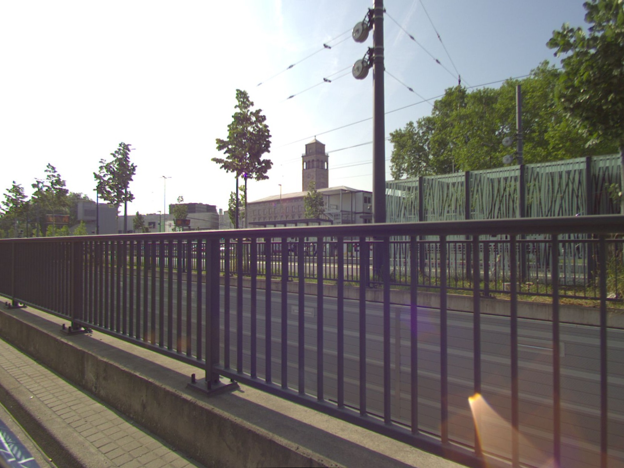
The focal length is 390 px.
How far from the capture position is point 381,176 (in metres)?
10.1

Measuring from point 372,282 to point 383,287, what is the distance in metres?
0.58

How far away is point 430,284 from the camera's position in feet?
27.1

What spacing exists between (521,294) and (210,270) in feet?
28.2

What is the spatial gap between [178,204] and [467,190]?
1568 inches

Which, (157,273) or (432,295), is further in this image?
(157,273)

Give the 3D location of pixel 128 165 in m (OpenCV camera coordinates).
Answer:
(-9.74, -3.52, 20.41)

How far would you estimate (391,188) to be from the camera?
35.8 feet

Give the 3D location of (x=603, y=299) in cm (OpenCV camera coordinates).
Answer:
(453, 99, 617)

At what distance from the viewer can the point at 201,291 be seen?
12.1m

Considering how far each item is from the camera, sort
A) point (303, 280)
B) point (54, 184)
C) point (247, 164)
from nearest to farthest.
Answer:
point (303, 280)
point (247, 164)
point (54, 184)

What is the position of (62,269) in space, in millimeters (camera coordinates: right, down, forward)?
(-2778, 386, 4268)

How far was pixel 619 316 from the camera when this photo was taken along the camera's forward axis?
18.4ft

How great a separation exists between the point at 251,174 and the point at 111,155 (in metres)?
10.3

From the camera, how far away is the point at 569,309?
5882 mm

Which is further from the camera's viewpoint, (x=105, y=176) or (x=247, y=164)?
(x=105, y=176)

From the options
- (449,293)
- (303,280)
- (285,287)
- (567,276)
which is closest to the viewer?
(449,293)

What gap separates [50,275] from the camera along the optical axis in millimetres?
4508

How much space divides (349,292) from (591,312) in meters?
4.27

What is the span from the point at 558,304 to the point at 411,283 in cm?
273

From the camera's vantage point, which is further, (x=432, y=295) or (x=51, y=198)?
(x=51, y=198)

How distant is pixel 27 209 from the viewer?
33279mm

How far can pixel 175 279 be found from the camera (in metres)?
13.3
